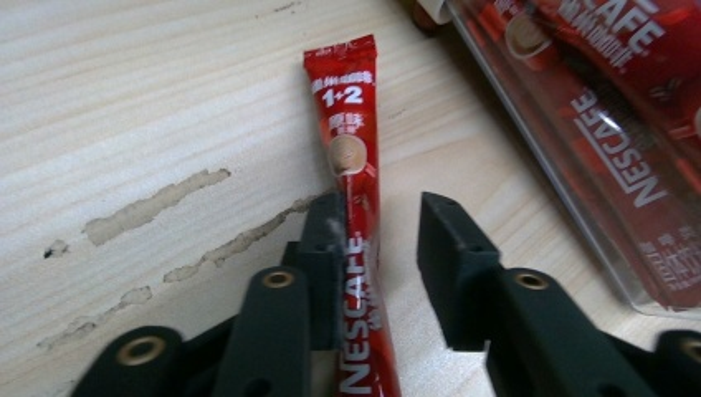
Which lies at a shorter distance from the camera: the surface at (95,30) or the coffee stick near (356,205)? The coffee stick near (356,205)
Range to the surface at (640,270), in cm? 11.6 centimetres
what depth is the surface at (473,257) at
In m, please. 0.072 metres
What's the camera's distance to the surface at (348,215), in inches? 3.6 inches
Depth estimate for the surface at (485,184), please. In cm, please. 13.6 centimetres
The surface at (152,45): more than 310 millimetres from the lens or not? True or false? False
